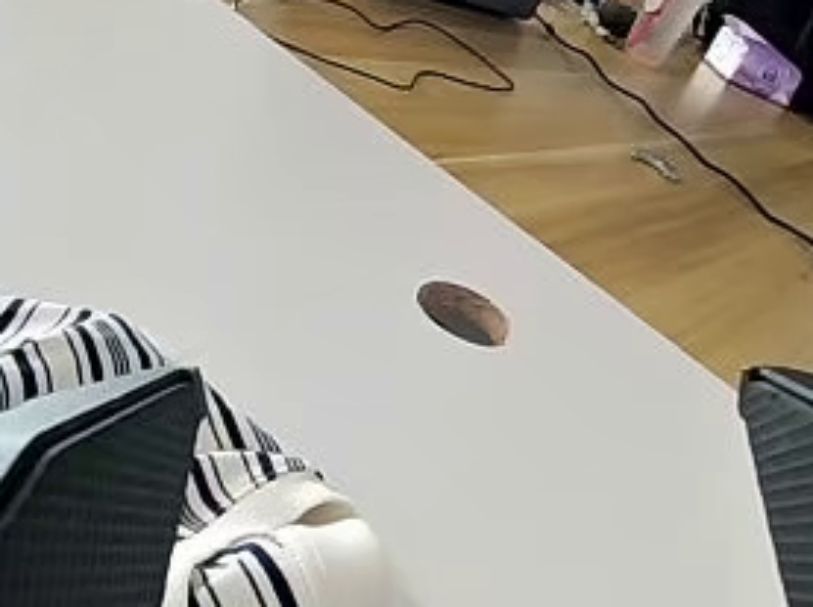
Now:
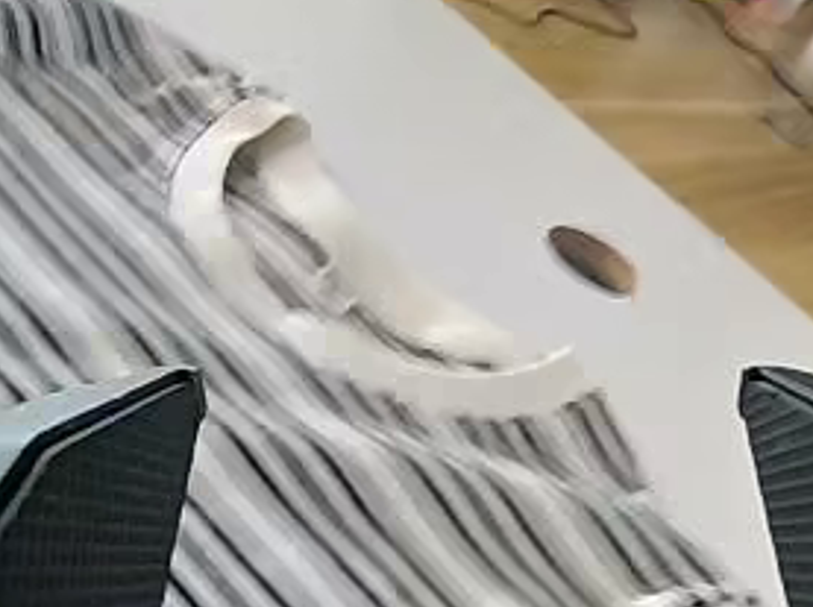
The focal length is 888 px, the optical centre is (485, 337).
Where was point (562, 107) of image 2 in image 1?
[436, 166]
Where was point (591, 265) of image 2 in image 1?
[465, 316]
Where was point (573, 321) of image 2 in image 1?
[447, 379]
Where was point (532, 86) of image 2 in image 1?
[406, 149]
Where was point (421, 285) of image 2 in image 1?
[290, 355]
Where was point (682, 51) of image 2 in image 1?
[560, 100]
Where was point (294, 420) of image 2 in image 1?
hidden
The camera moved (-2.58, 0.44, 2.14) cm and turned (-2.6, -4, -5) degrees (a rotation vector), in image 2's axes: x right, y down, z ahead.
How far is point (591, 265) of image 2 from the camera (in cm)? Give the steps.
Match in image 1: (465, 316)
Lens distortion: small
Corrected for the turn = (465, 316) rotated by (2.6, 4, 5) degrees = (531, 277)
Shift in x = 531 - 591 = -60 px
Pixels from centre = 531 - 485 = 46 px
Depth = (focal length · move right - pixels from centre · move ahead) / shift = (888 · (-2.58) - 46 · 2.14) / (-60) = (-2291.04 - 98.44) / (-60) = -2389.48 / (-60) = 39.8 cm
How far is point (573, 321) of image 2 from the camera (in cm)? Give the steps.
Match in image 1: (447, 379)
Lens distortion: small
Corrected for the turn = (447, 379) rotated by (2.6, 4, 5) degrees = (507, 338)
Shift in x = 507 - 573 = -66 px
Pixels from centre = 507 - 485 = 22 px
Depth = (focal length · move right - pixels from centre · move ahead) / shift = (888 · (-2.58) - 22 · 2.14) / (-66) = (-2291.04 - 47.08) / (-66) = -2338.12 / (-66) = 35.4 cm
